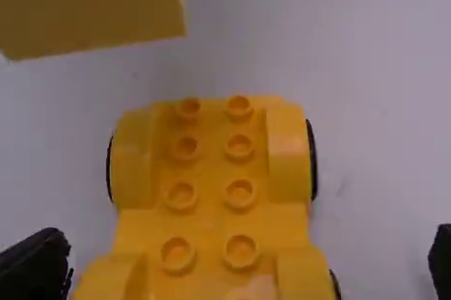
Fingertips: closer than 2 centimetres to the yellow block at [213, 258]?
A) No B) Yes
B
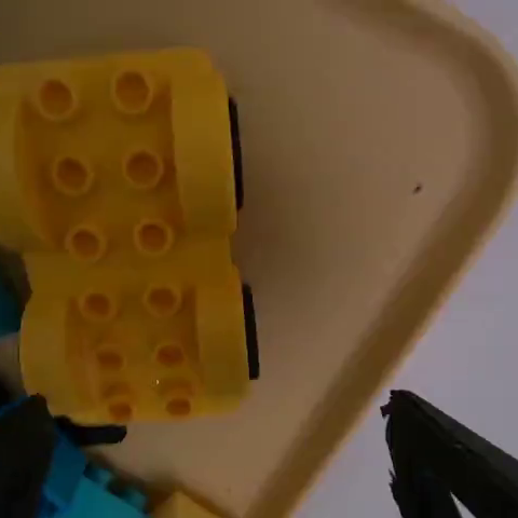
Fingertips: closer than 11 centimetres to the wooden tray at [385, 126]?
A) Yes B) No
A
